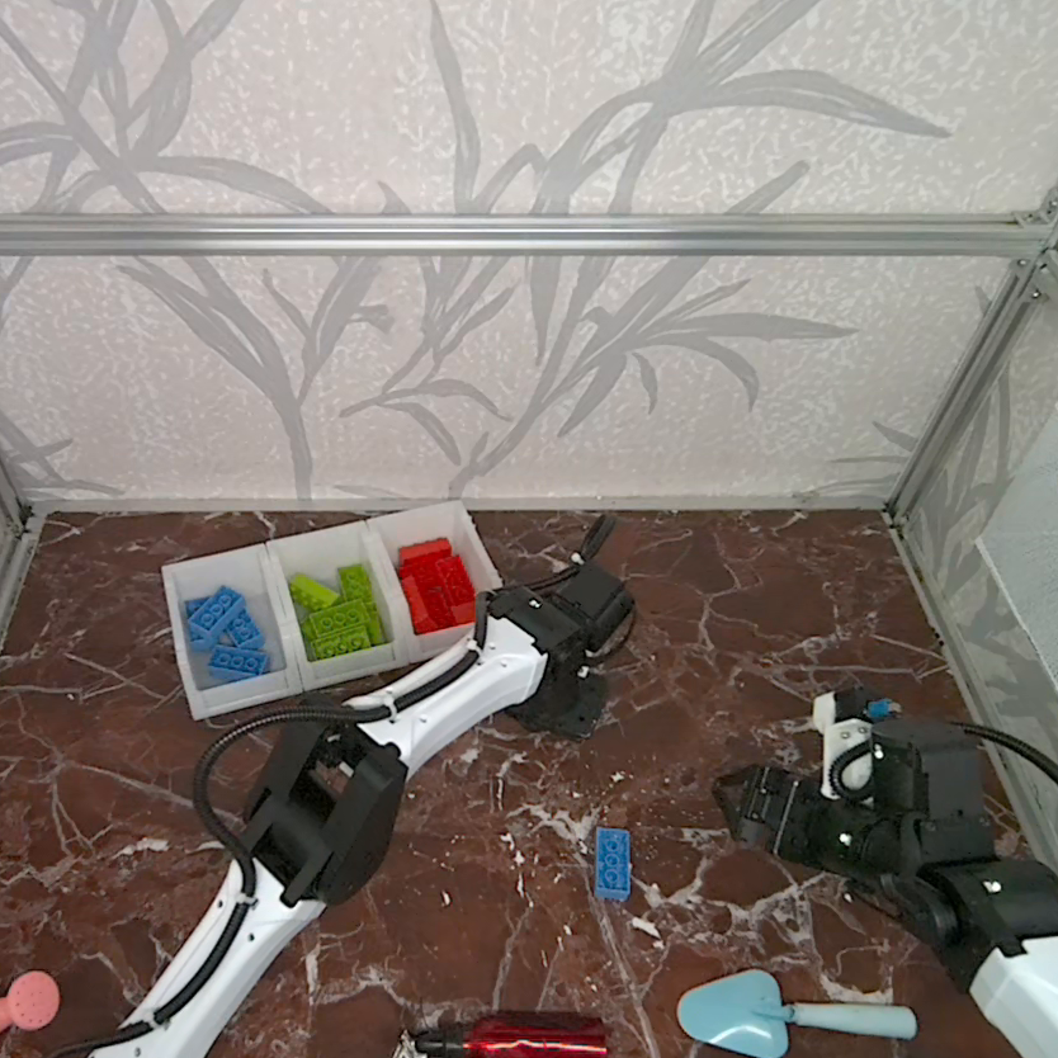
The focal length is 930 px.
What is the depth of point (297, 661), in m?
1.01
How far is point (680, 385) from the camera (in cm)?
113.7
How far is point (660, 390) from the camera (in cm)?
114.8
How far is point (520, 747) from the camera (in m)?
1.00
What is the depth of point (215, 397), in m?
1.15
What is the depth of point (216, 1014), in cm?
65.5
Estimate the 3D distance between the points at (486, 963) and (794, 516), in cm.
71.8
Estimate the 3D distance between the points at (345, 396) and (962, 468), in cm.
77.1
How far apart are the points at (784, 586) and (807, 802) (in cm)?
49.1
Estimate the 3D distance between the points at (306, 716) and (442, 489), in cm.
66.0
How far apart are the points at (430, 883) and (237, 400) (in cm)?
61.8
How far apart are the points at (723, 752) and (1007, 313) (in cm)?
57.3
